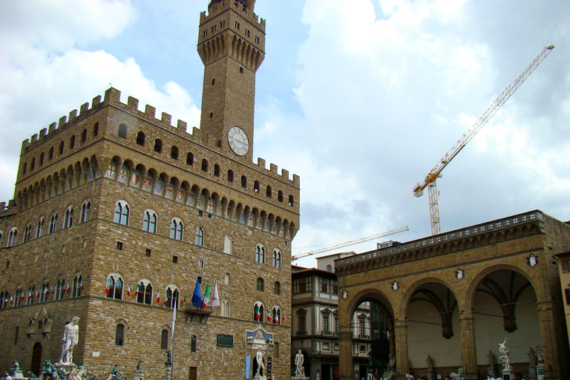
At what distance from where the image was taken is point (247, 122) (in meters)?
44.1

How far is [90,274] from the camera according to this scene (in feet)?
98.6

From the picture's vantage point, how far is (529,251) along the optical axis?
2953 cm

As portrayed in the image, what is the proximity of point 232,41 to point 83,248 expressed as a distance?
2222cm

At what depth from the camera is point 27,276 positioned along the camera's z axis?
35188mm

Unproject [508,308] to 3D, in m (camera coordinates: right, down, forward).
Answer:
(15.08, 8.00, 35.16)

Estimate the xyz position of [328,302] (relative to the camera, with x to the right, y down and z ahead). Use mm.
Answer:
(4281, 11088, 51281)

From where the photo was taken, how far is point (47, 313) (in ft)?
105

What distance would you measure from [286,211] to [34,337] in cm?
2141

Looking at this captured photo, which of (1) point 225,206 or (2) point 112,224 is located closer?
(2) point 112,224

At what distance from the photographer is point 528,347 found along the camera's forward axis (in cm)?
3378

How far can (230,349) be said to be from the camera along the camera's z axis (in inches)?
1463

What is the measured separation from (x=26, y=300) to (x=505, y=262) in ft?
99.8

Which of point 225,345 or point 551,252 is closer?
point 551,252

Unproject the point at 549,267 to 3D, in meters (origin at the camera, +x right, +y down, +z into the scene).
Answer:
(14.73, 4.32, 28.95)

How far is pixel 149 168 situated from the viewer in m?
34.5

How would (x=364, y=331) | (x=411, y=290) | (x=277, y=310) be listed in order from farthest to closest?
(x=364, y=331)
(x=277, y=310)
(x=411, y=290)

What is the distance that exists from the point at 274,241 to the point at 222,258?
645 centimetres

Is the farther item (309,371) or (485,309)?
(309,371)

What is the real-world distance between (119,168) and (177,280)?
8335 mm

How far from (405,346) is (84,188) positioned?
77.6ft

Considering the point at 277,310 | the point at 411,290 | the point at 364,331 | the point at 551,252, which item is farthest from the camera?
the point at 364,331

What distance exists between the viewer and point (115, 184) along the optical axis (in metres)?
32.7
